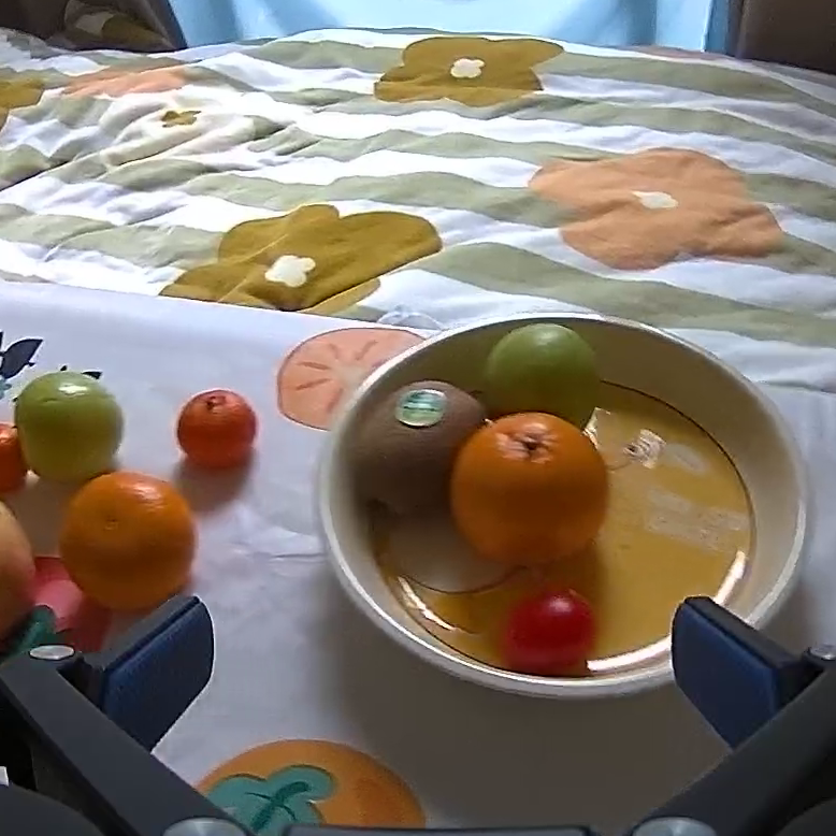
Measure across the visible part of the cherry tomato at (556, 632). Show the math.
True size ≈ 3.1 cm
Opposite edges: (504, 632), (594, 632)
Apparent size = 594 - 504 = 90 px
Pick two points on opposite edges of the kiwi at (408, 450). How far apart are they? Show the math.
True size ≈ 5.7 cm
Opposite edges: (382, 505), (440, 383)
Apparent size = √((440 - 382)² + (505 - 383)²) = 135 px
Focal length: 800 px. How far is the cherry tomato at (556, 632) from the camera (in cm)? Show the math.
Distance = focal length × true size / apparent size = 800 × 3.1 / 90 = 27.6 cm
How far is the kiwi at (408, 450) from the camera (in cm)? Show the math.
Distance = focal length × true size / apparent size = 800 × 5.7 / 135 = 33.8 cm
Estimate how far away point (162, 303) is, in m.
0.475
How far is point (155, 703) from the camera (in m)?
0.105
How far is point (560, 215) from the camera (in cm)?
84.5
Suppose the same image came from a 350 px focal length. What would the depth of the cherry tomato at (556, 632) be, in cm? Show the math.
Distance = focal length × true size / apparent size = 350 × 3.1 / 90 = 12.1 cm
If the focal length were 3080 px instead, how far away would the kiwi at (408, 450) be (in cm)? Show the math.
Distance = focal length × true size / apparent size = 3080 × 5.7 / 135 = 130.0 cm
